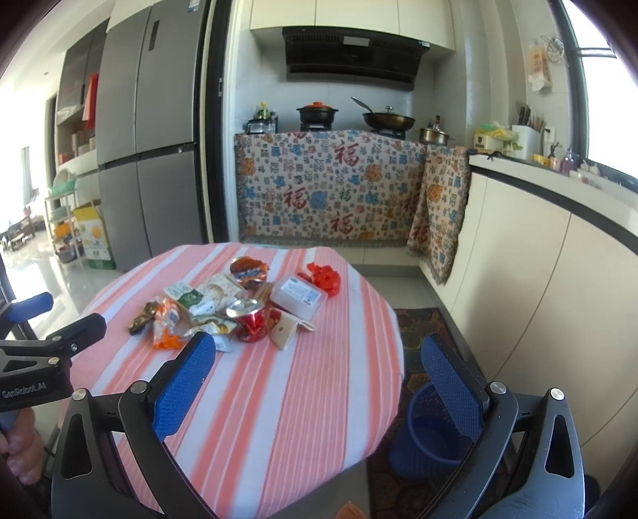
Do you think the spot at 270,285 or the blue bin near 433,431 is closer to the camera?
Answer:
the spot at 270,285
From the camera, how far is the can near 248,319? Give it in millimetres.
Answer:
342 mm
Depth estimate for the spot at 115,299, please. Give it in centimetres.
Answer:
40.2 cm
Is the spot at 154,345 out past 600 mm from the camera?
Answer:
no
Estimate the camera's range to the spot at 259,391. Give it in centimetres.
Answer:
27.8 cm
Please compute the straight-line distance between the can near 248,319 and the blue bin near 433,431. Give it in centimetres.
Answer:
65.5 cm
